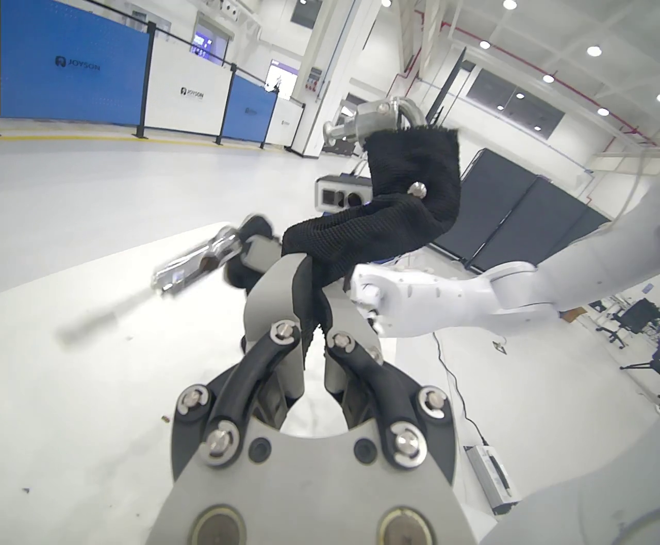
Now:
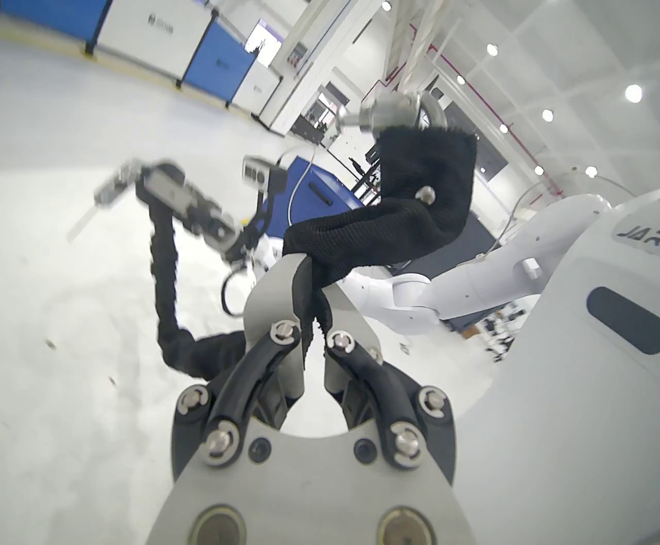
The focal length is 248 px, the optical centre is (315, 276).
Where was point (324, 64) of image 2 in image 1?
[340, 79]
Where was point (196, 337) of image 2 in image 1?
hidden
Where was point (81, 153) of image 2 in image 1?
[153, 222]
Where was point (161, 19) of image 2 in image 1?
[191, 89]
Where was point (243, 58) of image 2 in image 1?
[267, 99]
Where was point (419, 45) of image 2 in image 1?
[430, 26]
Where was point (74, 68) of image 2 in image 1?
[130, 152]
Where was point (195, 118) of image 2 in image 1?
[237, 166]
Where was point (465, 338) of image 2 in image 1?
[569, 321]
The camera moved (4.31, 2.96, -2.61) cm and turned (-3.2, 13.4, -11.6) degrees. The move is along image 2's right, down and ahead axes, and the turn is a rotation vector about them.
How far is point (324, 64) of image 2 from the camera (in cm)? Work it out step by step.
Match in image 1: (340, 79)
Lens distortion: too large to triangulate
Depth by eye: about 516.8 cm
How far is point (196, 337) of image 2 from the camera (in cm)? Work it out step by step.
Match in image 1: hidden, so can't triangulate
Depth by eye: about 40.3 cm
